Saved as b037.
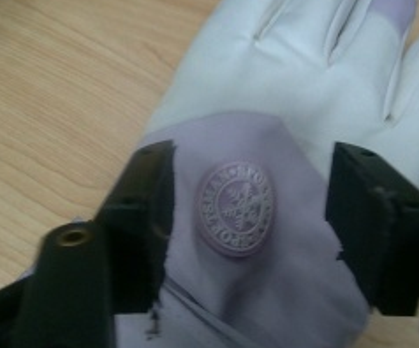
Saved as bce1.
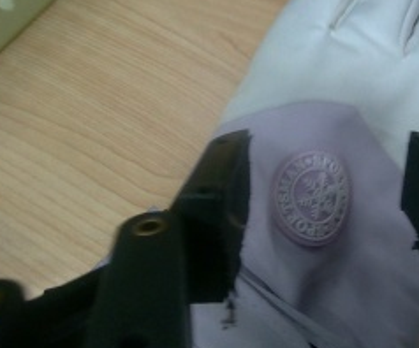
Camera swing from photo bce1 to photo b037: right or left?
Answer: right
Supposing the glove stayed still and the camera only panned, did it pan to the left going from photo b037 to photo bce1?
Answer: yes
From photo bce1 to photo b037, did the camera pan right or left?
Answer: right
